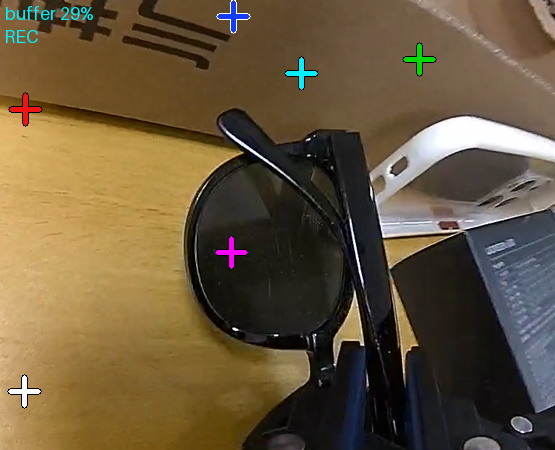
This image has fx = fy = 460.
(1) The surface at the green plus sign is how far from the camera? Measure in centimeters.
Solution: 13 cm.
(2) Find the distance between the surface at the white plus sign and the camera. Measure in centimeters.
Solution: 10 cm.
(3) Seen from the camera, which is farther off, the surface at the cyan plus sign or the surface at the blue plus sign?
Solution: The surface at the cyan plus sign.
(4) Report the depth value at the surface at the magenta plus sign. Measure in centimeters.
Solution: 12 cm.
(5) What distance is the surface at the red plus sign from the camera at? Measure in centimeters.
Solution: 13 cm.
